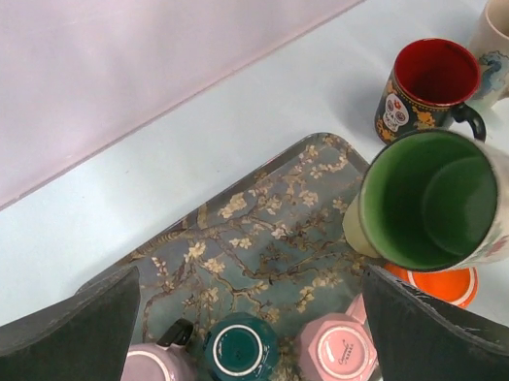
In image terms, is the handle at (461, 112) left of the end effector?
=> No.
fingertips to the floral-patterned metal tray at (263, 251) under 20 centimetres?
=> No.
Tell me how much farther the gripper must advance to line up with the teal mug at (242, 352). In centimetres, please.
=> Around 5.6 centimetres.
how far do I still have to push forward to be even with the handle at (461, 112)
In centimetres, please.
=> Around 31.7 centimetres.
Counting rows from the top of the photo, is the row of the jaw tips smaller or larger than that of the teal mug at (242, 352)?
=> Smaller.
